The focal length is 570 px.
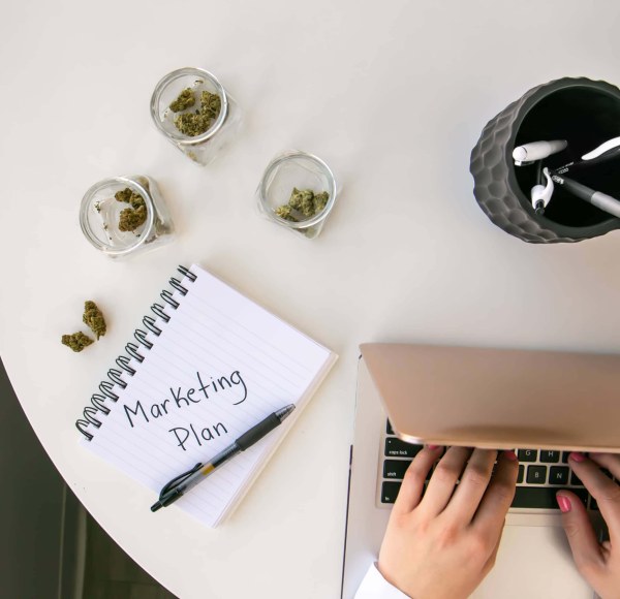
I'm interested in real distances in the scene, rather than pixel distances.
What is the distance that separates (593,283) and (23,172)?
2.21 feet

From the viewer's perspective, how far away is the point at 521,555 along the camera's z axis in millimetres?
656

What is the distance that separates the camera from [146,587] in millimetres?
1134

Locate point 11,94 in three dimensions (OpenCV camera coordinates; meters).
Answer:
(-0.34, -0.23, 0.64)

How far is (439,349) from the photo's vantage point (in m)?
0.65

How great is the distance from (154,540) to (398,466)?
0.30 meters

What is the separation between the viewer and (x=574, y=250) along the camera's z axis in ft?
2.16

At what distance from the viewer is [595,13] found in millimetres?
629

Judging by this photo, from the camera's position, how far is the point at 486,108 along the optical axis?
0.64 meters

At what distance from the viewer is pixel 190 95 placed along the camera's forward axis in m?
0.62

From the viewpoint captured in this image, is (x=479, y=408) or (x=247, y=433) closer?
(x=479, y=408)

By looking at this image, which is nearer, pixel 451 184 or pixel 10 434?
pixel 451 184

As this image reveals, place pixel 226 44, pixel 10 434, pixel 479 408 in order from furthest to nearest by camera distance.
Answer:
pixel 10 434 > pixel 226 44 > pixel 479 408

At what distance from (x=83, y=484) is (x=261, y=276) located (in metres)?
0.32

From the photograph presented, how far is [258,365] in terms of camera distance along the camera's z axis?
0.66 m

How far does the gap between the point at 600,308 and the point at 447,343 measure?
18cm

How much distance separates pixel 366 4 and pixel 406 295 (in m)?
0.33

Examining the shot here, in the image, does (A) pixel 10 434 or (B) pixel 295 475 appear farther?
(A) pixel 10 434

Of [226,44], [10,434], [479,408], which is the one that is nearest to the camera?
[479,408]

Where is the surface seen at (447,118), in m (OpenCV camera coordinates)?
(0.16, -0.21, 0.64)

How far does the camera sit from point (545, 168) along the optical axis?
1.83ft

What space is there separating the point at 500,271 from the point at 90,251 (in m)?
0.48

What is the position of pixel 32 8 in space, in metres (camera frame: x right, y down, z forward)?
(-0.31, -0.33, 0.64)
